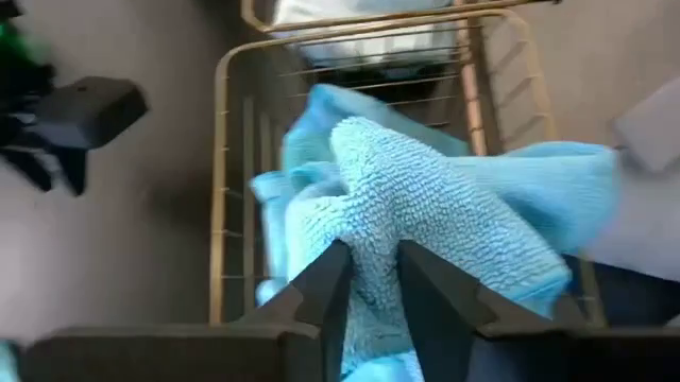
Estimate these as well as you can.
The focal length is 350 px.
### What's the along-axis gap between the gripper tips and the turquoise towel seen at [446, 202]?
1.0 centimetres.

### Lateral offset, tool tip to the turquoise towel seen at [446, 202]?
Right by 2.4 centimetres.

